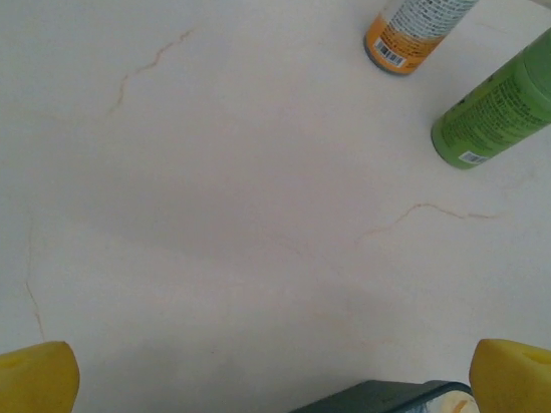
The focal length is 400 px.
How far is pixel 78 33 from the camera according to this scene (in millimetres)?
259

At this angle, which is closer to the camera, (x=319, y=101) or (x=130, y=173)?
(x=130, y=173)

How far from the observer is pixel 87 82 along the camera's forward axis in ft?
0.815

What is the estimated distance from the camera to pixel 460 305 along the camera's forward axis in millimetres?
271

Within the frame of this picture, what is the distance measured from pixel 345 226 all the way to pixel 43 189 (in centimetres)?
18.6

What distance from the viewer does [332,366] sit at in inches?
9.08

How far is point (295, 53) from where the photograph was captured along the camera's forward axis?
12.11 inches

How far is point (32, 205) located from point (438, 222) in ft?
0.869

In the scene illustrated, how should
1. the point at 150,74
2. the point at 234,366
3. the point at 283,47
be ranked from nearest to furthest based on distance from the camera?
the point at 234,366
the point at 150,74
the point at 283,47

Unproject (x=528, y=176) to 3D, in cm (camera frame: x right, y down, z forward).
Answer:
(21.4, -2.5, 33.6)

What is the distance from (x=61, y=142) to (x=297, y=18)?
205 mm

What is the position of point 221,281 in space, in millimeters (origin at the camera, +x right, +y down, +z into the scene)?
(-32, 44, 229)

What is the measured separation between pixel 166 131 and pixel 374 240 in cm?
15.6

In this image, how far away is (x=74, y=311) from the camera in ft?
0.661

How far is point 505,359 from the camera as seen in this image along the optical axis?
0.081m

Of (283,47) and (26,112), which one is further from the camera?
(283,47)

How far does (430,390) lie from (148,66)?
0.823 feet

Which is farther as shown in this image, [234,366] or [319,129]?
[319,129]

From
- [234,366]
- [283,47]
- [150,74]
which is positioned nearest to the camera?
[234,366]

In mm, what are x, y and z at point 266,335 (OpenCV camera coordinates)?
(-5, 74, 226)

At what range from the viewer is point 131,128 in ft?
0.808

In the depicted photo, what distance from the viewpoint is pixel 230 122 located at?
0.881 ft

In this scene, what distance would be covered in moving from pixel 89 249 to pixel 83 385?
0.070 meters
